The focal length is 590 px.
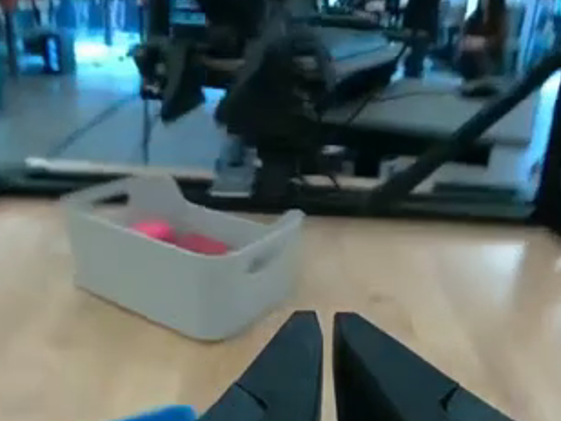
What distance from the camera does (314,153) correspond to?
758 mm

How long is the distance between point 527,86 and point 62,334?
0.617 metres

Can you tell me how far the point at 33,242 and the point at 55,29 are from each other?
4549 millimetres

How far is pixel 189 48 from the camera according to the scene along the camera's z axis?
541mm

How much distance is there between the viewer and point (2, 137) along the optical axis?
13.934ft

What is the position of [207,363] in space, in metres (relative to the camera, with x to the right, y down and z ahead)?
(-0.057, 0.120, 0.455)

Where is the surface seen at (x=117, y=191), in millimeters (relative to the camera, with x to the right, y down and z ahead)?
(-170, -19, 607)

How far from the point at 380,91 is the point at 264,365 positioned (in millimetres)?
1273

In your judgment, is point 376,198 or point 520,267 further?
point 376,198

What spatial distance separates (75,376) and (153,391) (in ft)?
0.203

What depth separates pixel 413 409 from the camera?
0.069m

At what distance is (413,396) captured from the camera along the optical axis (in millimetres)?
72

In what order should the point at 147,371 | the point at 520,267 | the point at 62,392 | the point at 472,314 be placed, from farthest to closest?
the point at 520,267 → the point at 472,314 → the point at 147,371 → the point at 62,392

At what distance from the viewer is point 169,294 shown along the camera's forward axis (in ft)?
1.570

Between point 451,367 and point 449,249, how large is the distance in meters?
0.248

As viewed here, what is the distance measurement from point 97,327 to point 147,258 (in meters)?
0.079

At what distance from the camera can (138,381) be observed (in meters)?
0.428

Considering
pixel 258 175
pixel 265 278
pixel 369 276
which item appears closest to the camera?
pixel 265 278

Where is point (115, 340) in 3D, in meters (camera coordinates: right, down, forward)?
(-0.136, 0.107, 0.477)

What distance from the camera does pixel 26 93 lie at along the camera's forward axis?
16.388ft

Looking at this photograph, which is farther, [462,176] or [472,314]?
[462,176]

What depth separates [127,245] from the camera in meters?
0.487

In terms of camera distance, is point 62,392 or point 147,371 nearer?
point 62,392
